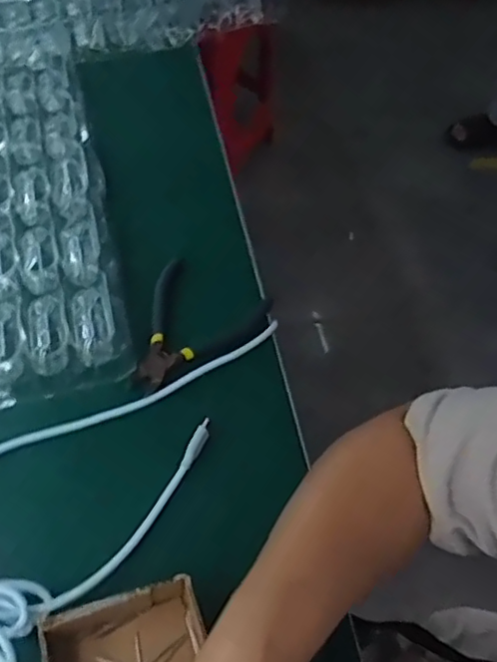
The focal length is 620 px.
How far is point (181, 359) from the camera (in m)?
0.447
